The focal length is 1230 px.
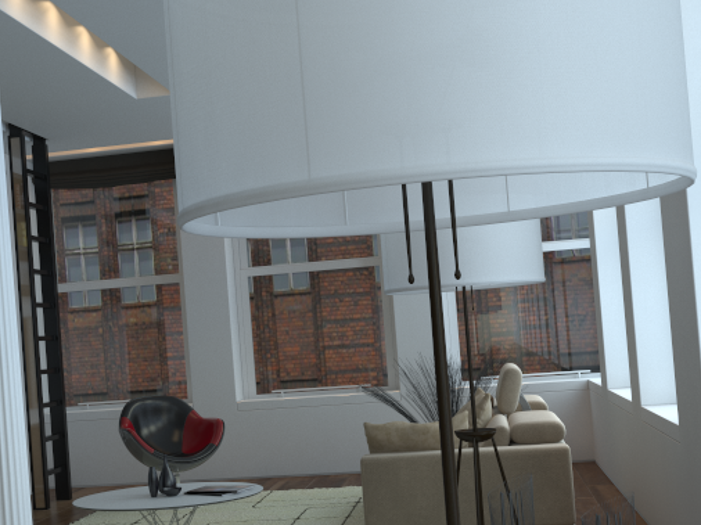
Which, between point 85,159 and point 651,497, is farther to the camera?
point 85,159

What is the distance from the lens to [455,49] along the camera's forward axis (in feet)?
4.57

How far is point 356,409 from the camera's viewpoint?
10.6 metres

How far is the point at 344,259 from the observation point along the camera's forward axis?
11000mm

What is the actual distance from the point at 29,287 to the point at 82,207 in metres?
1.97

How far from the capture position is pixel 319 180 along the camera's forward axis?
141 centimetres

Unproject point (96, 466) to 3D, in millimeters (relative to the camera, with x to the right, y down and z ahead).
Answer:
(-2267, 1820, 10770)

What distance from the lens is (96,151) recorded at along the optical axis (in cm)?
1092

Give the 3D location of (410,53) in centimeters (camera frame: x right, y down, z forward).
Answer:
(7, -23, 139)

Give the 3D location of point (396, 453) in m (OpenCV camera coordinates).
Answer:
(0.23, 0.95, 6.10)

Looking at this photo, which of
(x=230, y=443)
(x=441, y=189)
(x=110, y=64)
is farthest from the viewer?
(x=230, y=443)

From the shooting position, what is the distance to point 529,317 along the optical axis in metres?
10.8

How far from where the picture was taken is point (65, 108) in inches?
350

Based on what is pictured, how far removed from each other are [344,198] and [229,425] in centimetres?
881

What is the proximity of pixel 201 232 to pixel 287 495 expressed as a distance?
7610 mm

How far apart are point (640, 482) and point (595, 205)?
18.6 feet

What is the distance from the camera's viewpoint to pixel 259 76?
4.78 ft

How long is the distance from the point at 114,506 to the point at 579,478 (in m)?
4.30

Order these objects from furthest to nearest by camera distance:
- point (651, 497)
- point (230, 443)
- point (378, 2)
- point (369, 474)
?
point (230, 443)
point (651, 497)
point (369, 474)
point (378, 2)

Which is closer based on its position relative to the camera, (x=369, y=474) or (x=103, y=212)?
(x=369, y=474)

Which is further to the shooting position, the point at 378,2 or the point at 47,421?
the point at 47,421

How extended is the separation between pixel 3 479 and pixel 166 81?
16.7 ft

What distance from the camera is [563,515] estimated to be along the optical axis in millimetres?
5925
